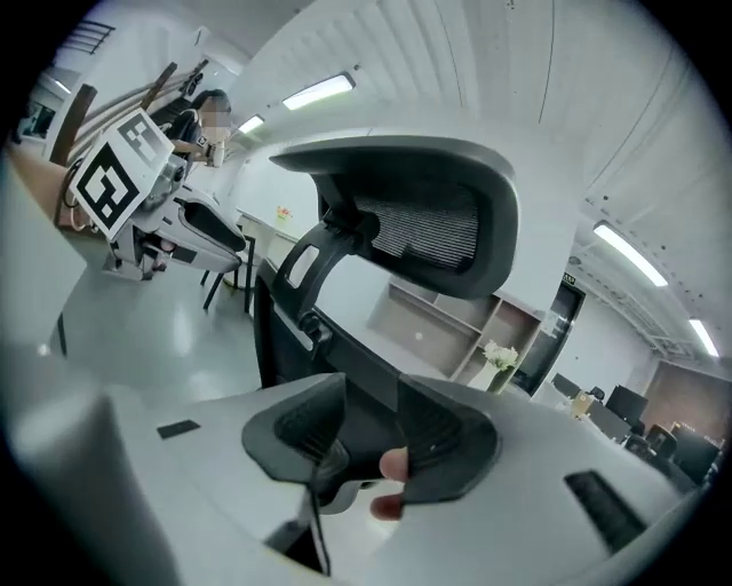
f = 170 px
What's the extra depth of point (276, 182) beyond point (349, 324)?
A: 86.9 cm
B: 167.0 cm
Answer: A
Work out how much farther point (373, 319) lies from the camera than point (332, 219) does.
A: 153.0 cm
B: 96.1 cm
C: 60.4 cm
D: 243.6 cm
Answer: B
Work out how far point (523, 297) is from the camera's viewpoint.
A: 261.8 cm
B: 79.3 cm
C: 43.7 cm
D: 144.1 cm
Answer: B
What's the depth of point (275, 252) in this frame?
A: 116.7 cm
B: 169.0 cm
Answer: A
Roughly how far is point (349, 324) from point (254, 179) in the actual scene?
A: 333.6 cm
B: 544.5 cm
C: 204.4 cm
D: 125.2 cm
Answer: A
